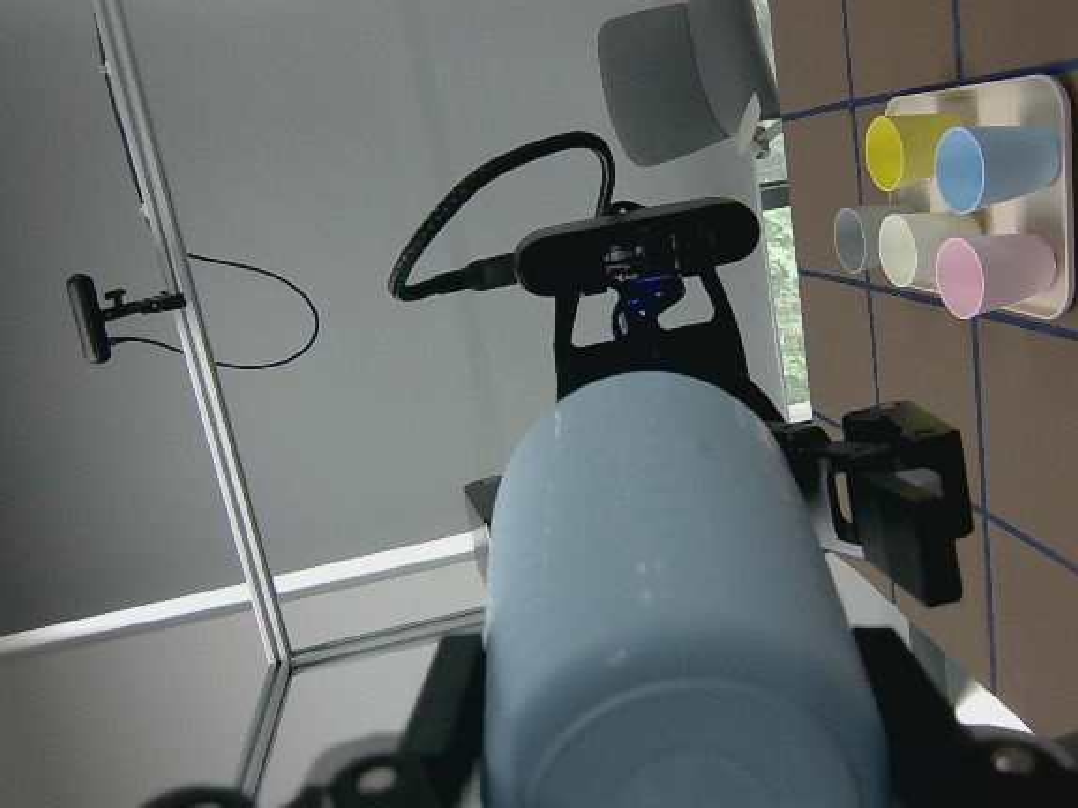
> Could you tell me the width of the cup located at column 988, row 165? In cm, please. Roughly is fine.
The cup located at column 988, row 165 is approximately 7 centimeters in width.
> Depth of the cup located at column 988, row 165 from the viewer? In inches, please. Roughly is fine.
In camera coordinates, the cup located at column 988, row 165 has a depth of 29 inches.
